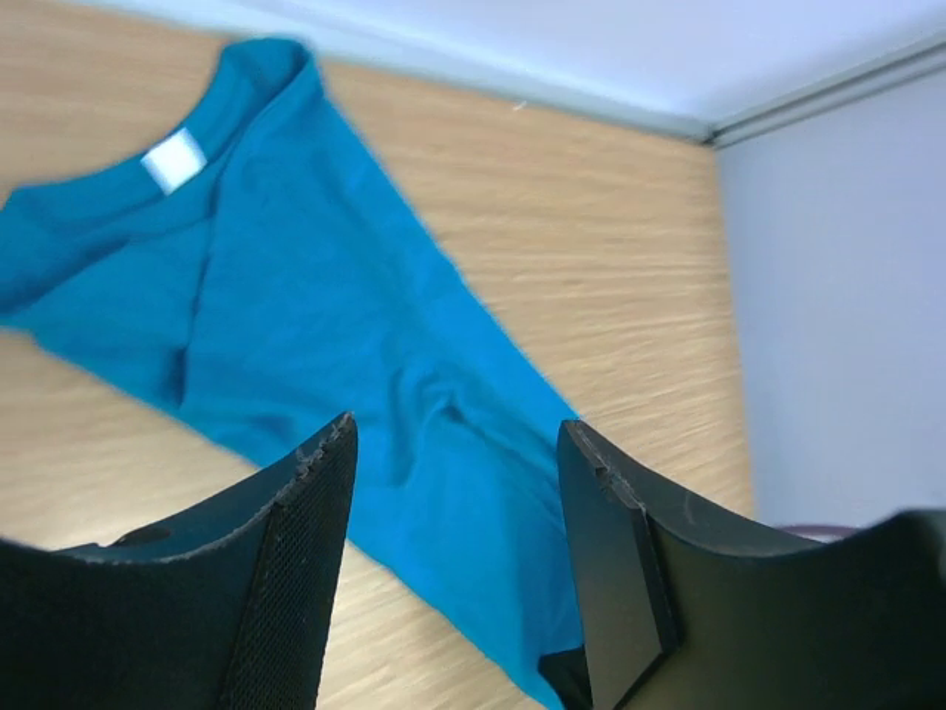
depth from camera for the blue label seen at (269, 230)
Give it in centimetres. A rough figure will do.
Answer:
I can't see the blue label here.
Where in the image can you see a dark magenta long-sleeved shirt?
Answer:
I'd need a view that shows the dark magenta long-sleeved shirt, and this one doesn't.
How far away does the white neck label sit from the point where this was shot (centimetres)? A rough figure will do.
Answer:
33 centimetres
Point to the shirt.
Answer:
(296, 326)
